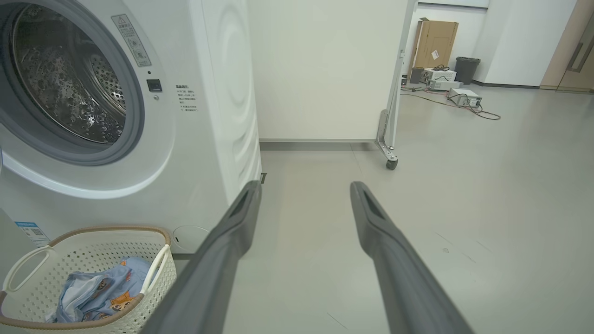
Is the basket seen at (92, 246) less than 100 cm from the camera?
yes
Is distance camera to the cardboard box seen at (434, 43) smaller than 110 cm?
no
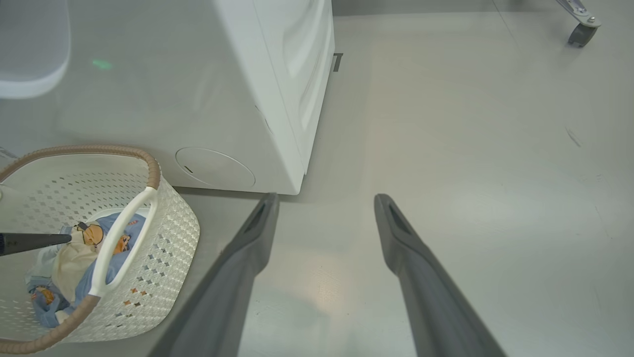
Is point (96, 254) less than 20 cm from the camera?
no
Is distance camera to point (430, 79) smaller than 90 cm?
yes
